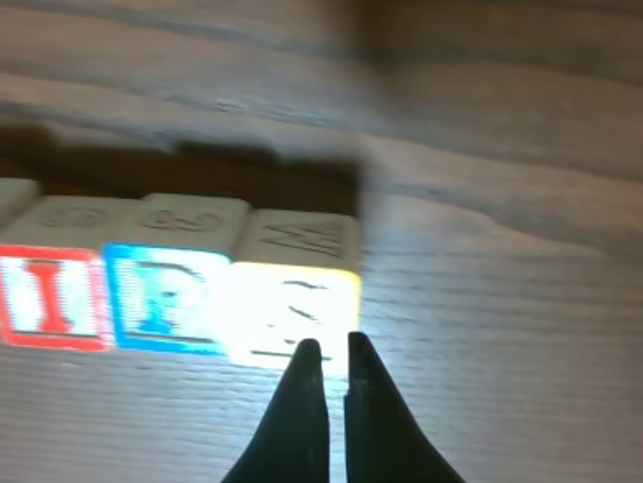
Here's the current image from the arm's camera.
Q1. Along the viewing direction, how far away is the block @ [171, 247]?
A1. It's 12.4 centimeters away.

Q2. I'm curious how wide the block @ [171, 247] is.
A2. 2.8 centimeters, roughly.

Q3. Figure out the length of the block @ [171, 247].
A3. My estimate is 4.0 centimeters.

